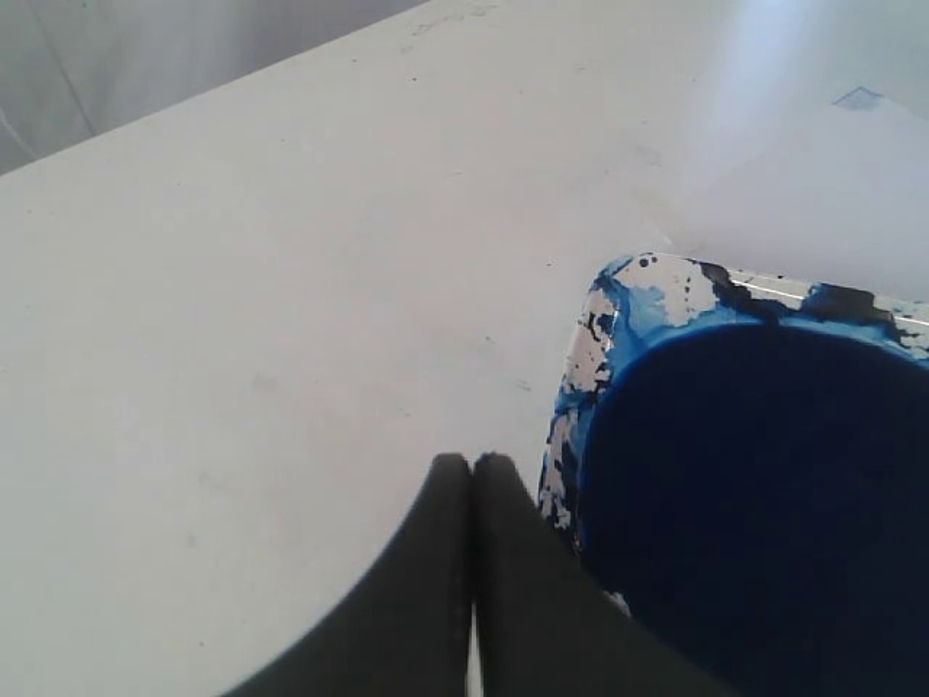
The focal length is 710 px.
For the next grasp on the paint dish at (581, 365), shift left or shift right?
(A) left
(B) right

B

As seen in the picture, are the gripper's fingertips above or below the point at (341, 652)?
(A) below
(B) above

B

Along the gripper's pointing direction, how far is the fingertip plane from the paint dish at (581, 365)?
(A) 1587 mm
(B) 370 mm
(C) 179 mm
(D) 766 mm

C

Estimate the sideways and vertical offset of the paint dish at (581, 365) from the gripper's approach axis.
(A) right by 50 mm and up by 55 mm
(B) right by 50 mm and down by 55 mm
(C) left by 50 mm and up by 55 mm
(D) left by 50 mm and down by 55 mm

B

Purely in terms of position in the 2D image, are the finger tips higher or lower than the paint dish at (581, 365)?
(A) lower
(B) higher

A

